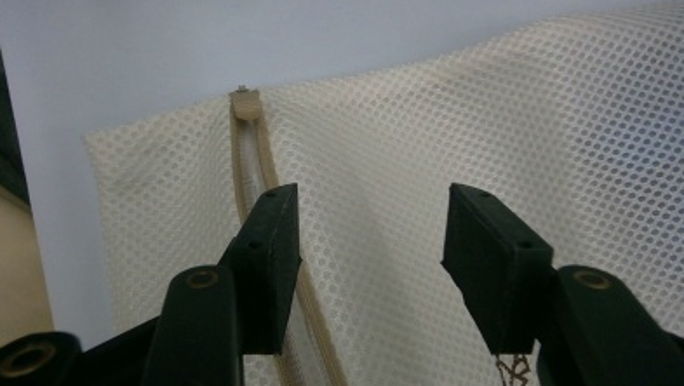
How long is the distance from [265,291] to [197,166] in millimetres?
111

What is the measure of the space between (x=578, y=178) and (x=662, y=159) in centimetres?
3.5

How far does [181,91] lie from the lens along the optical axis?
176 millimetres

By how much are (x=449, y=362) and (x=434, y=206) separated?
6.8 cm

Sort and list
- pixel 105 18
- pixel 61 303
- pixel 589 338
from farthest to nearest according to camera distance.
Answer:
1. pixel 105 18
2. pixel 61 303
3. pixel 589 338

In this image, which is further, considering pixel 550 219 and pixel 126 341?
pixel 550 219

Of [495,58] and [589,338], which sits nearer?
[589,338]

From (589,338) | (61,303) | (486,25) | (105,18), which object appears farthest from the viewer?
(486,25)

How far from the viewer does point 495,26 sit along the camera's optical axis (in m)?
0.207

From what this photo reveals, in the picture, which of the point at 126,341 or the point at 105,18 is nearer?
the point at 126,341

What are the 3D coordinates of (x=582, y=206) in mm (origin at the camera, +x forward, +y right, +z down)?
(174, 111, 6)

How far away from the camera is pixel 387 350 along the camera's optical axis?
0.154m

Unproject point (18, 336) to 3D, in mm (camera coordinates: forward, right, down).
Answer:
(175, -150, 67)

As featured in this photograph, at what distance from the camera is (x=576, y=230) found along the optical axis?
173 millimetres

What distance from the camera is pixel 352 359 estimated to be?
0.149m

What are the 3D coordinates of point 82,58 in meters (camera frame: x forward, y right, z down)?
(0.173, -0.120, -0.063)

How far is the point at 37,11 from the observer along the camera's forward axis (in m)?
0.175

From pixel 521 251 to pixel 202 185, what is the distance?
0.136 metres

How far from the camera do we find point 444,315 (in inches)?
6.52

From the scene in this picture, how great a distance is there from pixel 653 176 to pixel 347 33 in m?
0.158

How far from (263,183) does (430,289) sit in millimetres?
87

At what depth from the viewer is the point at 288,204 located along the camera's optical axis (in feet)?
0.313

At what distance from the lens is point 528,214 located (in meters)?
0.177
